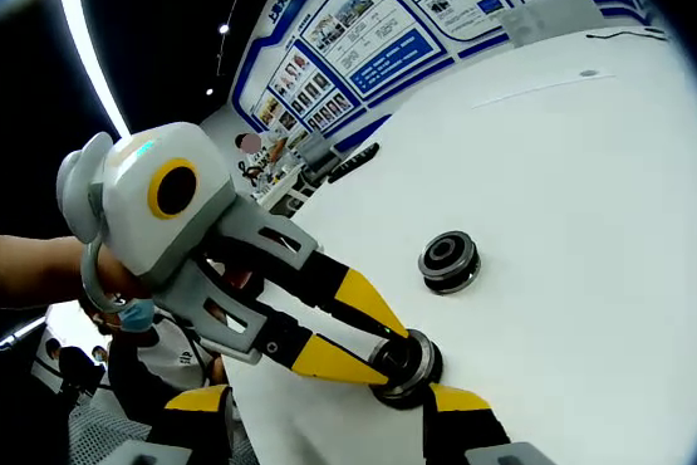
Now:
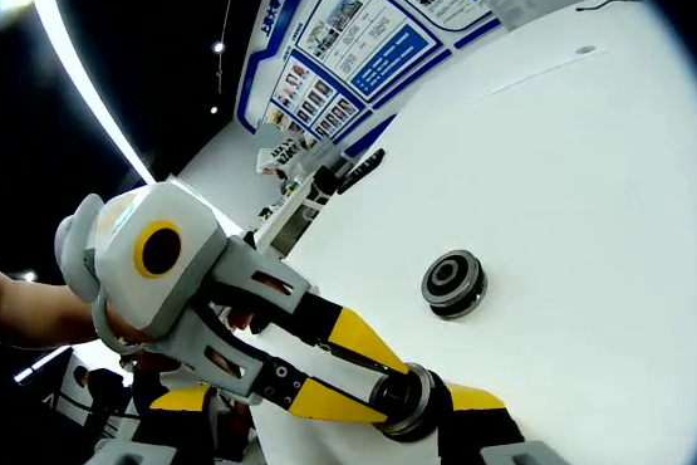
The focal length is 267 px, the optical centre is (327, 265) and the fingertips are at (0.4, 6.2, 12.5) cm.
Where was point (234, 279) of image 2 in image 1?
[240, 233]
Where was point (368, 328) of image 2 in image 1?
[373, 290]
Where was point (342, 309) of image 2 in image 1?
[348, 270]
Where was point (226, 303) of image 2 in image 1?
[224, 260]
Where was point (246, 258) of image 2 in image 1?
[254, 213]
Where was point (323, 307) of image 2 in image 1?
[330, 266]
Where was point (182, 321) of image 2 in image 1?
[182, 271]
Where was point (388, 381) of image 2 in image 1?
[388, 345]
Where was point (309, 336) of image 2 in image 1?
[311, 296]
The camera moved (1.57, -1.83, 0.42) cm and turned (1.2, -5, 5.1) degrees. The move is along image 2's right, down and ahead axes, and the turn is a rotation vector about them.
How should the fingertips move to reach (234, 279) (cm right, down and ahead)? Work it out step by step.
Same point in image 1: (240, 233)
Lens distortion: small
Corrected for the turn = (240, 233) rotated by (-1.2, 5, -5.1) degrees = (263, 246)
Disparity in y = 246 - 279 = -33 px
Pixels from centre = 246 - 265 = -19 px
Depth = (focal length * move down - pixels from centre * move ahead) / disparity = (267 * (-1.83) - (-19) * 0.42) / (-33) = (-488.61 - (-7.98)) / (-33) = -480.63 / (-33) = 14.6 cm
Right of the camera ≈ -5.3 cm
Down from the camera ≈ 0.8 cm
From the fingertips = (right, down, depth) - fingertips = (-5.3, 0.8, 14.6) - (0.4, 6.2, 12.5) = (-5.7, -5.4, 2.1) cm
Between the fingers? no
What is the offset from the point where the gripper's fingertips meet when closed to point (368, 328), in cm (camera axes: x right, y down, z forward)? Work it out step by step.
Same point in image 1: (373, 290)
Lens distortion: small
Corrected for the turn = (373, 290) rotated by (-1.2, 5, -5.1) degrees = (400, 291)
Disparity in y = 291 - 328 = -37 px
Pixels from centre = 291 - 265 = 26 px
Depth = (focal length * move down - pixels from centre * move ahead) / disparity = (267 * (-1.83) - 26 * 0.42) / (-37) = (-488.61 - 10.92) / (-37) = -499.53 / (-37) = 13.5 cm
Right of the camera = (x - centre x) * depth / focal length = (368 - 327) * 13.5 / 267 = 2.1 cm
Down from the camera = (y - centre y) * depth / focal length = (328 - 265) * 13.5 / 267 = 3.2 cm
From the fingertips = (right, down, depth) - fingertips = (2.1, 3.2, 13.5) - (0.4, 6.2, 12.5) = (1.7, -3.0, 1.0) cm
Between the fingers? no
